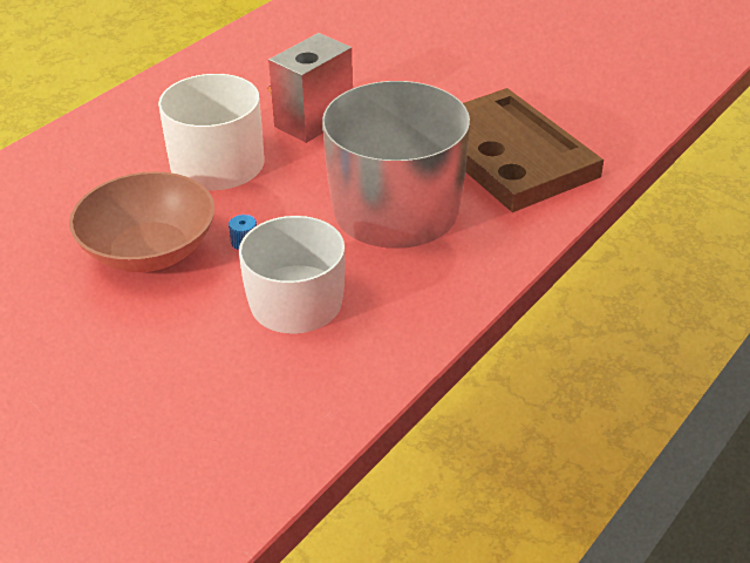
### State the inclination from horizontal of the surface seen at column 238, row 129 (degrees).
90

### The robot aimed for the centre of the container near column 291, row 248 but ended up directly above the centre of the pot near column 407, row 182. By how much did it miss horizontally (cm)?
14.4

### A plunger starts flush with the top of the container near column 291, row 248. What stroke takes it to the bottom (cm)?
4.7

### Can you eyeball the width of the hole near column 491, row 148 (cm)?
2.4

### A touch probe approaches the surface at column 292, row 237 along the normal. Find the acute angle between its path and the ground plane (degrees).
2

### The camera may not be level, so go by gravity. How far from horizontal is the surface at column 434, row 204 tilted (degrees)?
86

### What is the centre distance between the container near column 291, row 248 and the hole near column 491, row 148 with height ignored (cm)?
24.6

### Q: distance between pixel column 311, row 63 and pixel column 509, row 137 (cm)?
19.3

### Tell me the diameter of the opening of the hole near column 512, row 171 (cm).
2.5

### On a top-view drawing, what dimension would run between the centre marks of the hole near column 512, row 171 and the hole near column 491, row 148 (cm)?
3.9

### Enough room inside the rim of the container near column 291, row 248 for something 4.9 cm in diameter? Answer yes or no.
yes

